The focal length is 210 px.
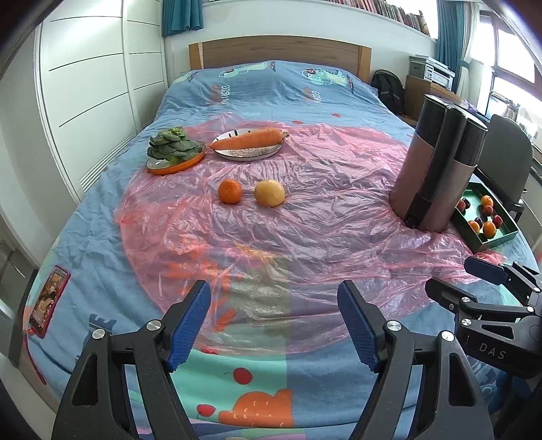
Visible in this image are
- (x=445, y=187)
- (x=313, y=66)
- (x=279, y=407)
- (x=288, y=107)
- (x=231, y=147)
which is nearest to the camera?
(x=279, y=407)

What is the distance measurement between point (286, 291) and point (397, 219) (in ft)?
0.813

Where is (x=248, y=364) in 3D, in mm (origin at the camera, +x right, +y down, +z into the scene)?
(-24, 139, 181)

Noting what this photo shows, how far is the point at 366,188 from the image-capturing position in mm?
393

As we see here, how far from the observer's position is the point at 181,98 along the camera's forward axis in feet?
3.165

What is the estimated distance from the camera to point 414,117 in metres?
1.407

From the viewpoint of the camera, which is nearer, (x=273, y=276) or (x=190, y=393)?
(x=190, y=393)

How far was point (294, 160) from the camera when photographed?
45.6cm

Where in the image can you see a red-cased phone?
[47,298]

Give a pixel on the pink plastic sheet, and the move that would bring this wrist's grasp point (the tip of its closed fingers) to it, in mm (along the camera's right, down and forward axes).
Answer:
[305, 220], offset (54, -48, 202)

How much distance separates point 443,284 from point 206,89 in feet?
4.354

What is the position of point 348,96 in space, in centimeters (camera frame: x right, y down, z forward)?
(49.8, -85.9, 109.2)

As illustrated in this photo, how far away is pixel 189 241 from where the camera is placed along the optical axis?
11.45 inches

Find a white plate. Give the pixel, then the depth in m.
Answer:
(244, 155), 0.487 m

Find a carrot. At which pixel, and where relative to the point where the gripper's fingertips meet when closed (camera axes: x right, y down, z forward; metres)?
(249, 139), offset (-0.057, -0.261, 0.359)

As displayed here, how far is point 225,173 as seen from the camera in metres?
0.426

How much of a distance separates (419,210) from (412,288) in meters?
0.149

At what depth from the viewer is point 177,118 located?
81.7 centimetres

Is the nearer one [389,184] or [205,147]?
[389,184]

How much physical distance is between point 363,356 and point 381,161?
18.59 inches

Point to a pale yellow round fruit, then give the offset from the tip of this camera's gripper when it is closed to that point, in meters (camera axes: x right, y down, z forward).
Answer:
(269, 193), offset (-0.004, -0.094, 0.216)

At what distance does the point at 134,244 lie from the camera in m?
0.284
